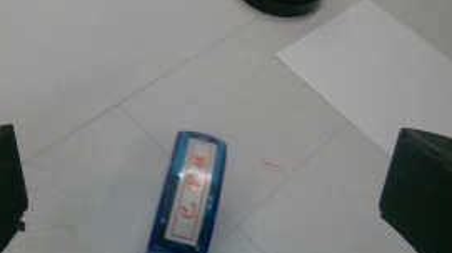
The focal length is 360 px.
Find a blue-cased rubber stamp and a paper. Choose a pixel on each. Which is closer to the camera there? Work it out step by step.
Blue-cased rubber stamp: at (184, 222), depth ≈ 11.7 cm
Paper: at (391, 84), depth ≈ 23.5 cm
Compare the depths: 11.7 < 23.5
Closer: blue-cased rubber stamp
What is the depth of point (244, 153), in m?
0.197
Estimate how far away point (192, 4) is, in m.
0.244
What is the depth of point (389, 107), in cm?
22.6
